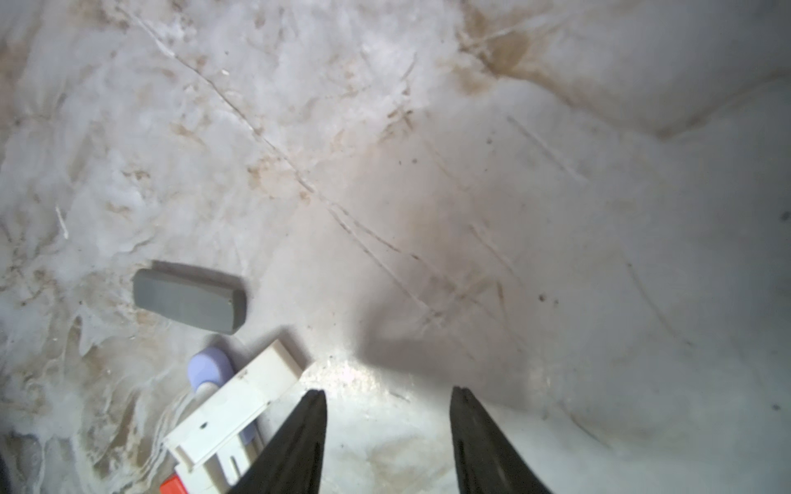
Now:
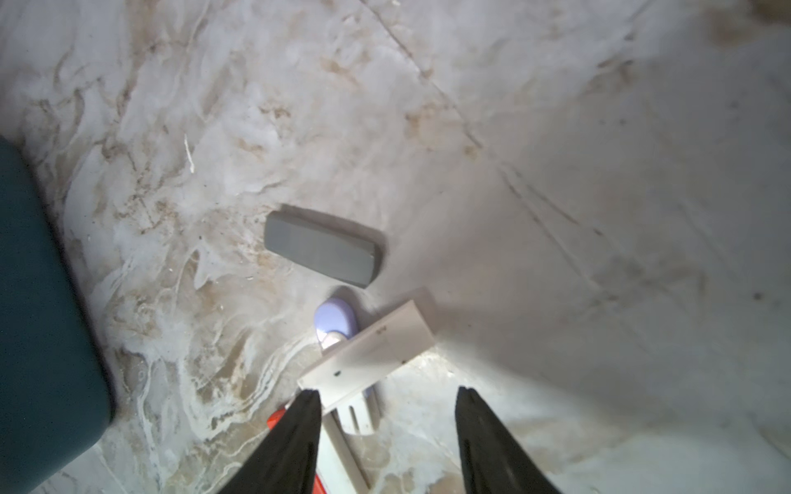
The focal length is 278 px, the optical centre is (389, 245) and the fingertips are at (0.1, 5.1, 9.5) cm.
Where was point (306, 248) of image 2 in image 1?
[172, 303]
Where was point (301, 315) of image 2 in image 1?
[184, 368]
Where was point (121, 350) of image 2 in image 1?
[12, 433]
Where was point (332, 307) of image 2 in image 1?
[202, 358]
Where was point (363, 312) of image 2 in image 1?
[239, 357]
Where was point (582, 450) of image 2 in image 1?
[444, 463]
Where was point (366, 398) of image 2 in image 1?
[245, 445]
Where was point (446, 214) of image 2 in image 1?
[294, 254]
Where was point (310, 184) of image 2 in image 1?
[175, 239]
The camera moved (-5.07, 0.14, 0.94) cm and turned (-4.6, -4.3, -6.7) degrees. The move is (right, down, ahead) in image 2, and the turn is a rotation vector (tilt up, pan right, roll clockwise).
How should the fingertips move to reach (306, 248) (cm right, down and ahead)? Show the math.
Same point in image 1: (172, 303)
Lens distortion: small
With the camera's turn undone = (172, 303) rotated by (4.6, 4.3, 6.7) degrees = (202, 255)
Parallax in x = 202 - 306 = -104 px
Pixels from centre = 202 - 389 = -187 px
Depth = (focal length * move right - pixels from centre * move ahead) / parallax = (278 * (-5.07) - (-187) * 0.94) / (-104) = (-1409.46 - (-175.78)) / (-104) = -1233.68 / (-104) = 11.9 cm
Right of the camera = (x - centre x) * depth / focal length = (306 - 389) * 11.9 / 278 = -3.6 cm
Down from the camera = (y - centre y) * depth / focal length = (248 - 245) * 11.9 / 278 = 0.1 cm
From the fingertips = (right, down, depth) - fingertips = (-3.6, 0.1, 11.9) - (0.1, 5.1, 9.5) = (-3.7, -5.0, 2.4) cm
Between the fingers? no
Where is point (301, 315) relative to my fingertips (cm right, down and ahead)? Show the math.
Same point in image 1: (184, 368)
Lens distortion: small
With the camera's turn undone = (184, 368) rotated by (4.6, 4.3, 6.7) degrees = (209, 315)
Parallax in x = 209 - 301 = -92 px
Pixels from centre = 209 - 389 = -180 px
Depth = (focal length * move right - pixels from centre * move ahead) / parallax = (278 * (-5.07) - (-180) * 0.94) / (-92) = (-1409.46 - (-169.2)) / (-92) = -1240.26 / (-92) = 13.5 cm
Right of the camera ~ -4.3 cm
Down from the camera ~ 3.1 cm
From the fingertips = (right, down, depth) - fingertips = (-4.3, 3.1, 13.5) - (0.1, 5.1, 9.5) = (-4.4, -2.0, 4.0) cm
Between the fingers? no
